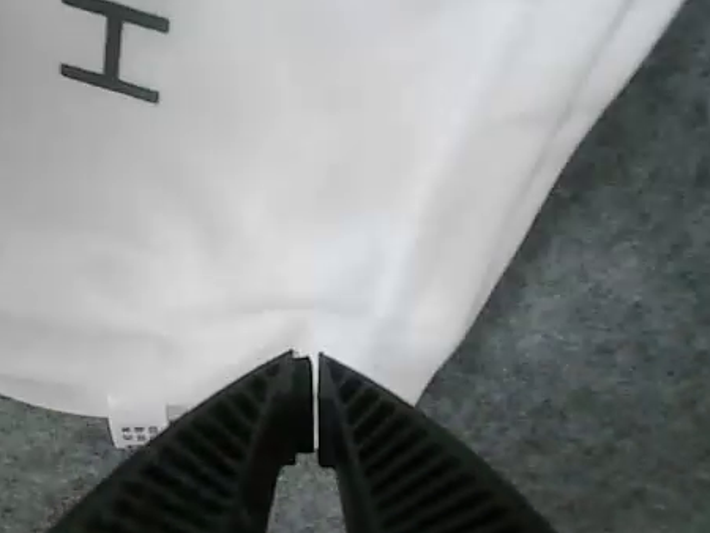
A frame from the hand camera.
* **depth of the surface at x=289, y=259:** 16 cm
* **distant one of the white shirt at x=256, y=147, the small label at x=136, y=424:** the small label
* **the surface at x=273, y=335 depth from viewpoint:** 17 cm
* **the surface at x=534, y=309 camera depth:** 17 cm
* **the surface at x=204, y=67 depth:** 15 cm
* **depth reading for the surface at x=453, y=328:** 17 cm
* **sensor-to-surface at x=256, y=260 distance:** 17 cm
* **viewer distance to the surface at x=537, y=188:** 15 cm
